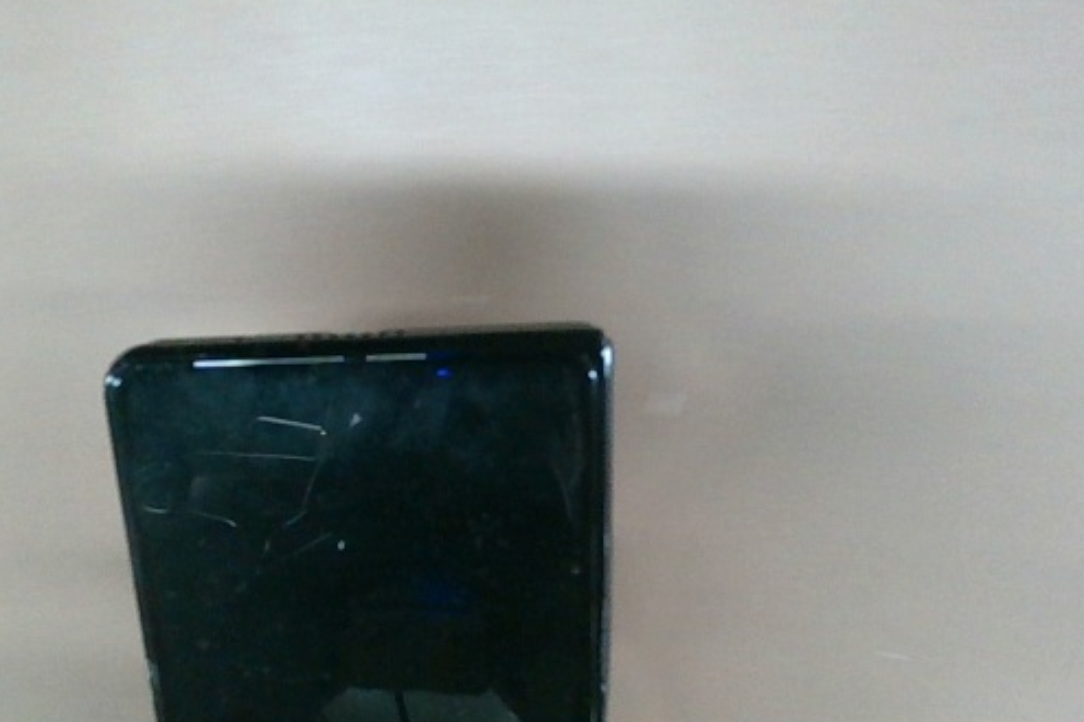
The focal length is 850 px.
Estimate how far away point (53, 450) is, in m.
0.23
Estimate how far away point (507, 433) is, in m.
0.12
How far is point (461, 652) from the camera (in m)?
0.12
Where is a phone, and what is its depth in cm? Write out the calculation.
Position in the image: (367, 514)
Edges: (150, 660), (604, 660)
Size in pixels = 604 − 150 = 454 px
Real size ≈ 7.0 cm
Depth = focal length × real size ÷ size in pixels = 850 × 7.0 ÷ 454 = 13.1 cm
